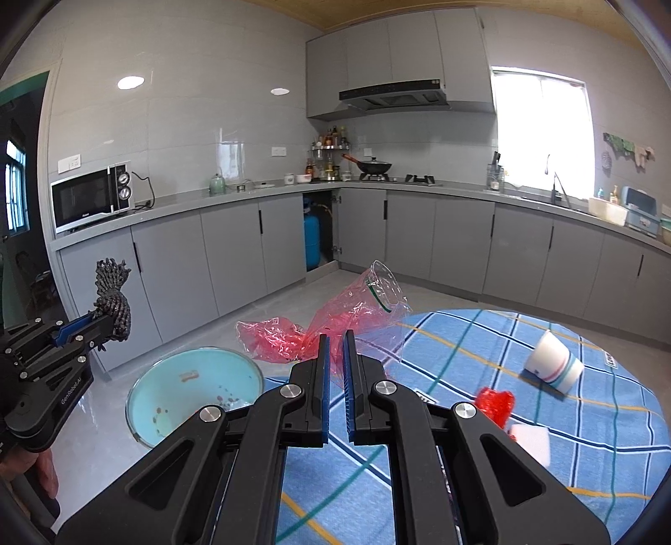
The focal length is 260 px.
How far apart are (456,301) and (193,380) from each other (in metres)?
1.76

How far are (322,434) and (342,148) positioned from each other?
2.71 m

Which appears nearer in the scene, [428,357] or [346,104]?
[428,357]

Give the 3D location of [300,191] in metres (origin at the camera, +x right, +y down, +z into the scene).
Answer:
(-0.224, -0.583, 1.743)

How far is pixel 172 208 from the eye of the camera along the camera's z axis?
1057 mm

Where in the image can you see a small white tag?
(610, 358)

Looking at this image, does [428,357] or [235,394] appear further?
[235,394]

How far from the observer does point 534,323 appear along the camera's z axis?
386 millimetres

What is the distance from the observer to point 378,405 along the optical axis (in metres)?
0.07

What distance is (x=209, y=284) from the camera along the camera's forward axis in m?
1.35

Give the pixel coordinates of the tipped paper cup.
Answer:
(553, 364)

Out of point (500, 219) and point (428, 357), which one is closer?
point (428, 357)

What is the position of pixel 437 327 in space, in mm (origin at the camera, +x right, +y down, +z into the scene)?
(179, 89, 411)

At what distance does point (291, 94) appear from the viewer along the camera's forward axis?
2063 mm

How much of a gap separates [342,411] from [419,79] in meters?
2.23

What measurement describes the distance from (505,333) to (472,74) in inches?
77.83

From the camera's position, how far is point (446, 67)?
4.464ft

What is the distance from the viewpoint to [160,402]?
0.33m

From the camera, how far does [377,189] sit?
1.89m
